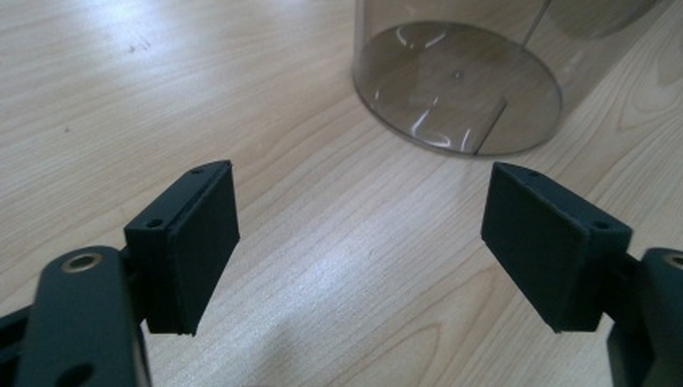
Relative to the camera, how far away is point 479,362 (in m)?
0.138

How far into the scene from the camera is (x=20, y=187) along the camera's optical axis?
0.174 meters

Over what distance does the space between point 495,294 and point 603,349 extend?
0.150 feet

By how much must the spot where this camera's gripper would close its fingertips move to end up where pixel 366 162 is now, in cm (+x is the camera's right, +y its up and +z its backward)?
(0.9, 1.3, -8.6)

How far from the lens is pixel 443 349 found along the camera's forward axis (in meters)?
0.140

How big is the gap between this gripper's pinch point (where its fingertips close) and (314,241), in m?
0.065

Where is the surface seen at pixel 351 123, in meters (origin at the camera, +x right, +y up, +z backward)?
(0.006, 0.042, -0.210)

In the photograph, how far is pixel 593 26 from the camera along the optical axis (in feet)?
0.461

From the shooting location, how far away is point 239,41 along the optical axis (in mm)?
253

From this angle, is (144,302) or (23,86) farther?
(23,86)

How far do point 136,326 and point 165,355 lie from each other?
9.0cm

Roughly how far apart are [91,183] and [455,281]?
0.186 meters

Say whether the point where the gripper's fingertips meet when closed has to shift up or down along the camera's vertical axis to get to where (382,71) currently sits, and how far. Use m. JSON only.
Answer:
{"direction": "up", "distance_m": 0.063}

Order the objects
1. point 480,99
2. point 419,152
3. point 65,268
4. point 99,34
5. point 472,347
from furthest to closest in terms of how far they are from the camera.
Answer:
point 99,34 → point 419,152 → point 480,99 → point 472,347 → point 65,268

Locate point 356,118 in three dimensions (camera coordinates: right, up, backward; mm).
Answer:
(9, 46, -213)

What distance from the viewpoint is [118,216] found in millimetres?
167

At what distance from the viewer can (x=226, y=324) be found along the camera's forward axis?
0.141 metres

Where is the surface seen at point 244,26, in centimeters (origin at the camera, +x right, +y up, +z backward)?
(-7.4, 12.7, -26.4)

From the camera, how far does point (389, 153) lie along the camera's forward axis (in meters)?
0.198

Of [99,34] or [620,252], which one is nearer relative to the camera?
[620,252]

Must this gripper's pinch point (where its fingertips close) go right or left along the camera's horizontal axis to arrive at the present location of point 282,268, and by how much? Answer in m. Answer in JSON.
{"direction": "left", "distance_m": 0.031}

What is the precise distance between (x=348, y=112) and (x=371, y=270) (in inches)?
4.06

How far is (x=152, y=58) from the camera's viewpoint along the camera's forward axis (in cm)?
23.7

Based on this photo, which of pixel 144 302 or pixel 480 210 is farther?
pixel 480 210

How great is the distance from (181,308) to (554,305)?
0.084 metres

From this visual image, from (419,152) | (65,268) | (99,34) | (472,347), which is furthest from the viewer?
(99,34)

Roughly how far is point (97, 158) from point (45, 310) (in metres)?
0.160
